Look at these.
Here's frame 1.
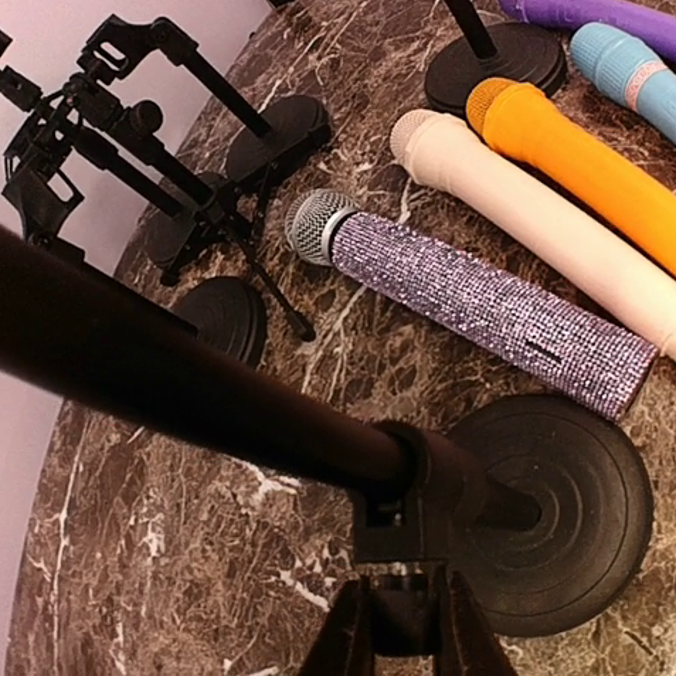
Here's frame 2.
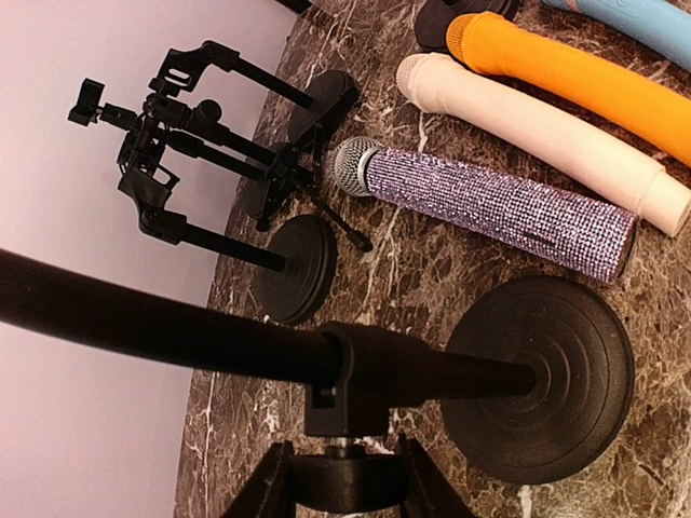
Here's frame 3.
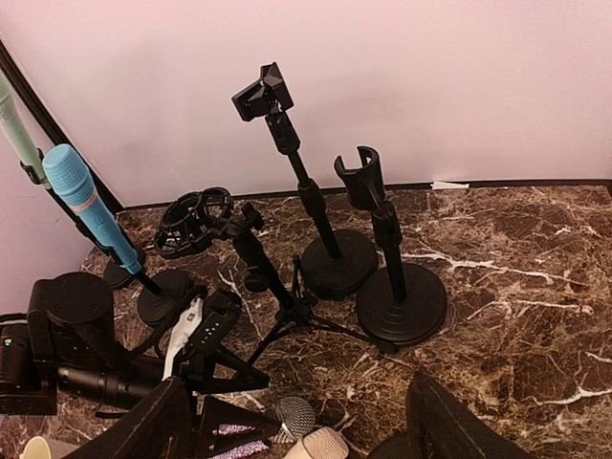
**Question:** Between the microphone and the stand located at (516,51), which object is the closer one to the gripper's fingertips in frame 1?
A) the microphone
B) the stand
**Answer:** A)

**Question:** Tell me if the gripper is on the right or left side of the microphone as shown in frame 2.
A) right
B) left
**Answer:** B)

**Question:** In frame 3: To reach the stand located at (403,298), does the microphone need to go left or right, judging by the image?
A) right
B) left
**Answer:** A)

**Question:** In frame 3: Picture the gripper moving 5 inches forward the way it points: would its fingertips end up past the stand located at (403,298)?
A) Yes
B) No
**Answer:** B)

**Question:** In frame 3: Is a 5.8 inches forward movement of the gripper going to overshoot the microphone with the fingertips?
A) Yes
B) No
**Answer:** B)

